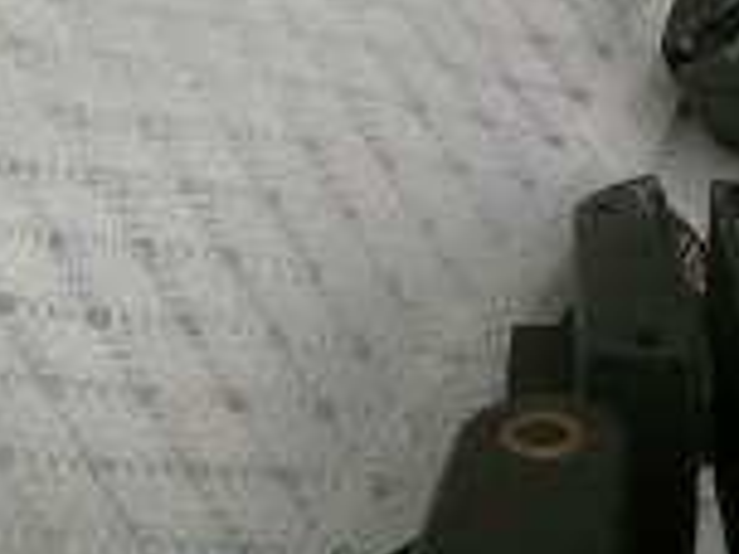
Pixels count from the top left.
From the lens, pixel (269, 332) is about 10 cm away.
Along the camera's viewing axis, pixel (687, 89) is 11 cm out.
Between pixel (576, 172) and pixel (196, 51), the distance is 4 cm.
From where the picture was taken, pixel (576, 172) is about 12 cm away.
